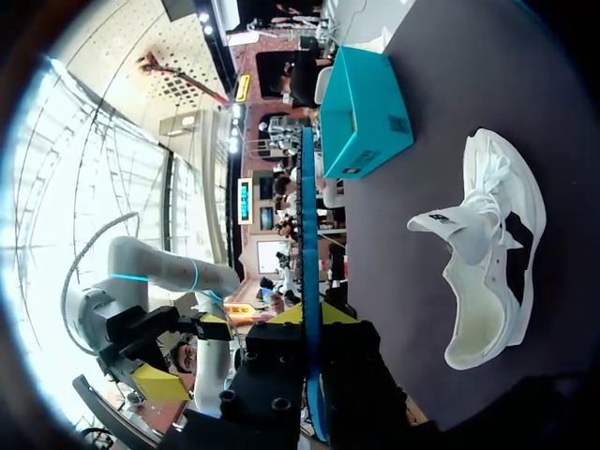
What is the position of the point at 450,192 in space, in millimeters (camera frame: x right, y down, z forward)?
(241, -67, 283)

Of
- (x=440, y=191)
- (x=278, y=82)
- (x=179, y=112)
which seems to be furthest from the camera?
(x=179, y=112)

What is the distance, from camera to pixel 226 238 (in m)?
6.876

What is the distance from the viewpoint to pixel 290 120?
454.1cm

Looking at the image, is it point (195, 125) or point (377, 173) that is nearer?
point (377, 173)

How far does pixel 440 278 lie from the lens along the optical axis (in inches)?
12.49

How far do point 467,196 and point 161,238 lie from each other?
6588 millimetres

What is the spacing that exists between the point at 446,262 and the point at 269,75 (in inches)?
267.47

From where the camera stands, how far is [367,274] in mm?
704

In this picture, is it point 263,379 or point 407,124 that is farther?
point 407,124

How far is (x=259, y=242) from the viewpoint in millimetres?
6868

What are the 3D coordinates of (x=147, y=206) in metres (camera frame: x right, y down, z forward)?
(-4.793, -0.692, 4.173)

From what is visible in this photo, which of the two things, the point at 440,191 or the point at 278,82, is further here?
the point at 278,82

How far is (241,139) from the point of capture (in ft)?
20.163

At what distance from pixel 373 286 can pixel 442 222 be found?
0.566 m

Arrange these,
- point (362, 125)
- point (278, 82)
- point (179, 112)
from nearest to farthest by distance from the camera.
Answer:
1. point (362, 125)
2. point (278, 82)
3. point (179, 112)

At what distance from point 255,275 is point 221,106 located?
6313 millimetres

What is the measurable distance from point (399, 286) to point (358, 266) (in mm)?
323

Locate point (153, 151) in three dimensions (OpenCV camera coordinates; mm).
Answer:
(-4883, -2415, 4156)

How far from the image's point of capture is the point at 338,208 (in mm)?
2793

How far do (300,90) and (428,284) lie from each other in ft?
6.170

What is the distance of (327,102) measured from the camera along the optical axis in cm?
62.9

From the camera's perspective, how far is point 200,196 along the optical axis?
5775 mm
